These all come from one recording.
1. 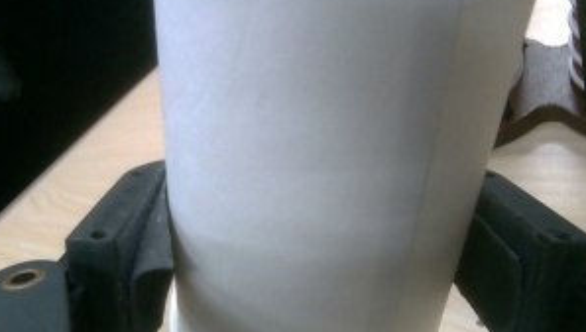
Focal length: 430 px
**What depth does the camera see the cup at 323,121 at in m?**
0.053

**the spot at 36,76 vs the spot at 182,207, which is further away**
spot at 36,76

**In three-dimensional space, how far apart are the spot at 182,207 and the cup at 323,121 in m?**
0.031

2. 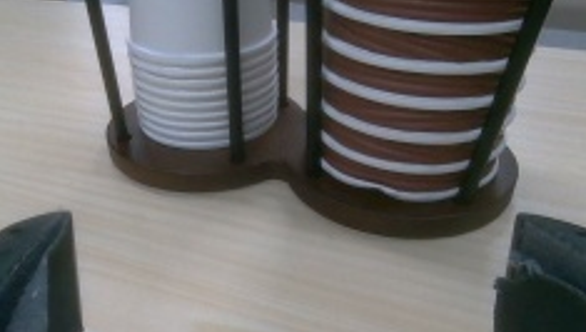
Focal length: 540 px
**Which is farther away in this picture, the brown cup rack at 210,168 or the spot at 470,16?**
brown cup rack at 210,168

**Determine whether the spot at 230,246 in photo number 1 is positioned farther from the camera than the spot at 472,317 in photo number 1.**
No.

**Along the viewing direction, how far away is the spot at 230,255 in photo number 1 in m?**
0.067

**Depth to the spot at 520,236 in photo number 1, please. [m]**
0.074

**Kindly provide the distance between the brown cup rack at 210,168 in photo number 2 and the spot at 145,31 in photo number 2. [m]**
0.069

